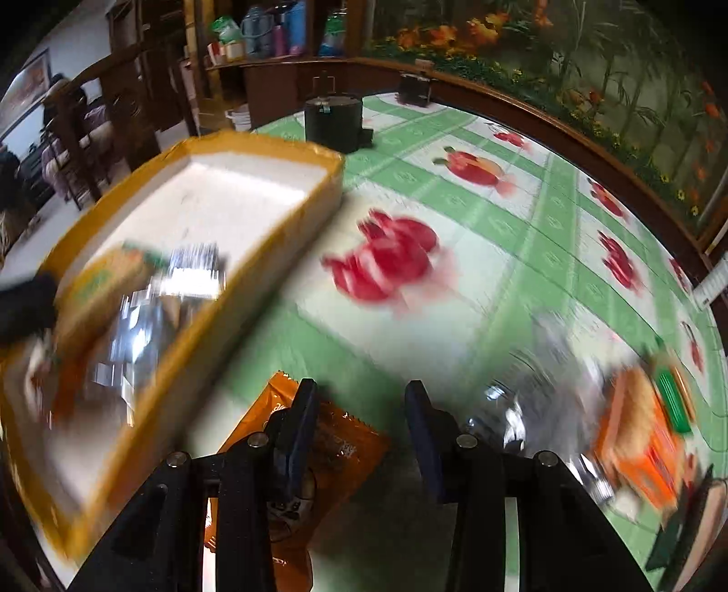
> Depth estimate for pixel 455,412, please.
12.9cm
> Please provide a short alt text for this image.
A robotic gripper reaches towards an orange packet on a green and white checked table.
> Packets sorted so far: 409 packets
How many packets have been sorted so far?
A total of 409 packets have been sorted so far.
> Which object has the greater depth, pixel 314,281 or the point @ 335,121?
The point @ 335,121
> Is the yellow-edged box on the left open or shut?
The box is open, and the items inside it are visible.
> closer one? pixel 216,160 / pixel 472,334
Pixel 472,334
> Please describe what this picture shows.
A black two-fingered gripper is positioned over an orange packet on a table with a green and white checked covering with red printed designs, with a yellow-edged box holding several items on the left and more packaged items on the right.
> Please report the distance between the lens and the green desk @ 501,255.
19.0cm
